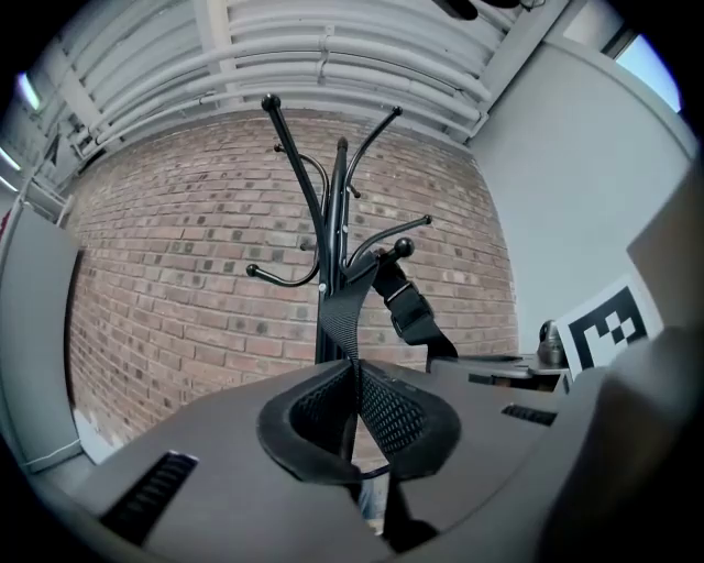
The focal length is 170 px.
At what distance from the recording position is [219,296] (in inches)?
17.98

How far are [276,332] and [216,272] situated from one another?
29.7 cm

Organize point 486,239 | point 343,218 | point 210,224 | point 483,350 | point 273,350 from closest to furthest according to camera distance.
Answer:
point 343,218, point 273,350, point 210,224, point 483,350, point 486,239

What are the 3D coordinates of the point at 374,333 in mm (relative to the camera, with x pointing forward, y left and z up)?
(514, -75, -171)

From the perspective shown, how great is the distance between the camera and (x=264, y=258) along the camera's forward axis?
51.1 cm

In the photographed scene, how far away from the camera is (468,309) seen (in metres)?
0.60

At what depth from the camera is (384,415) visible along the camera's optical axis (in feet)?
0.25

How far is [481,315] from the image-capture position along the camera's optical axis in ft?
1.98

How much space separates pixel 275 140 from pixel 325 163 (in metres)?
0.33

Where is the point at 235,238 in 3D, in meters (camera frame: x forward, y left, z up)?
(0.510, 0.406, 0.150)

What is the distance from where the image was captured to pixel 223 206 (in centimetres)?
52.9

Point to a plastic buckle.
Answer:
(408, 313)

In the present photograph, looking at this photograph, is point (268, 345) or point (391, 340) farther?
point (391, 340)

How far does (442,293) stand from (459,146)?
4.086ft

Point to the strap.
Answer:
(343,319)

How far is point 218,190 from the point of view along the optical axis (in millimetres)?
540

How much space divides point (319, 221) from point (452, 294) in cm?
60.3

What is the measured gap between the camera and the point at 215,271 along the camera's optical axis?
0.47 meters

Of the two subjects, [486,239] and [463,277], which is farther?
[486,239]
